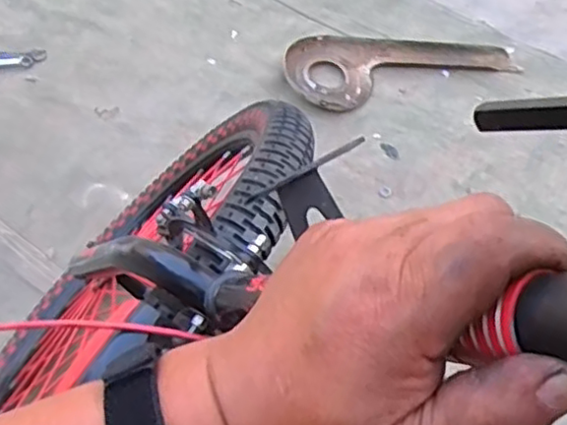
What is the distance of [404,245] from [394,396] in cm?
4.7

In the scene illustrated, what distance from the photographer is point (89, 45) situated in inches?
44.71

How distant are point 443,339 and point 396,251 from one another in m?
0.03

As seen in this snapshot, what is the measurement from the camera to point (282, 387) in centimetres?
22.2

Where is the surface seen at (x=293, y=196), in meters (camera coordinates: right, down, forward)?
(0.004, -0.008, 0.292)

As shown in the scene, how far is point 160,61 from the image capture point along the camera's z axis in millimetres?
1140

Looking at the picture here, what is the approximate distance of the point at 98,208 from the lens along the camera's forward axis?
990 millimetres

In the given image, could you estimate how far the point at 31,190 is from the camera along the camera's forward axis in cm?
98.7

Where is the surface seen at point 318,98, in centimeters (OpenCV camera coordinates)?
(5.8, -19.3, 109.7)

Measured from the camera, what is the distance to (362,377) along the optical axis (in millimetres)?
207

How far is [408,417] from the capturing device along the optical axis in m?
0.21

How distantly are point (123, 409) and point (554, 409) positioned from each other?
14.5cm

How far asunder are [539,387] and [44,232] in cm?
87.8

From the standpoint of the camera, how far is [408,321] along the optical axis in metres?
0.20

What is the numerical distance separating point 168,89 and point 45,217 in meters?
0.31

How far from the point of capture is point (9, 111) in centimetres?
107.1

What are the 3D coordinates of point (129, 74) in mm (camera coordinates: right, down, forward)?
(-271, -243, 1117)

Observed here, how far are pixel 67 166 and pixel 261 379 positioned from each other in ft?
2.81
